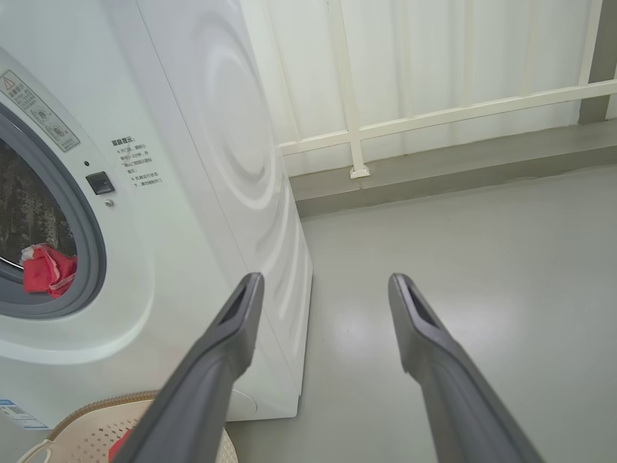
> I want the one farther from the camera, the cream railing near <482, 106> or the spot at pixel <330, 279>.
The cream railing near <482, 106> lies farther out.
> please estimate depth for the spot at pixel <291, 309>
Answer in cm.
Approximately 61.8 cm.
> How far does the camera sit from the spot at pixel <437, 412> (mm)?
67 mm.
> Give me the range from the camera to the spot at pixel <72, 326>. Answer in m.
The spot at pixel <72, 326> sits about 0.466 m away.
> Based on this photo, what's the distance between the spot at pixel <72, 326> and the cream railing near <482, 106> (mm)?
They're about 1355 mm apart.
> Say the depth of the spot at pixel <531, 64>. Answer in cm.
Estimated at 113.2 cm.
